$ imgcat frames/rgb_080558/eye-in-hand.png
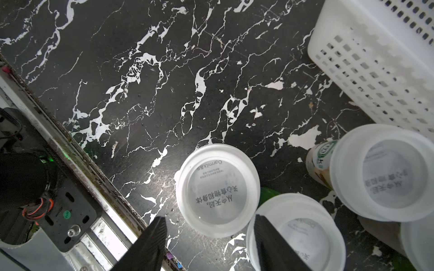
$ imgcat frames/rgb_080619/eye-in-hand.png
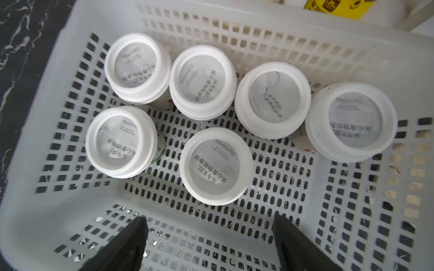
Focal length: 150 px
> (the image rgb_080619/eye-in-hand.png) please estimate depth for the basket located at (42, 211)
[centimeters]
15.2 cm
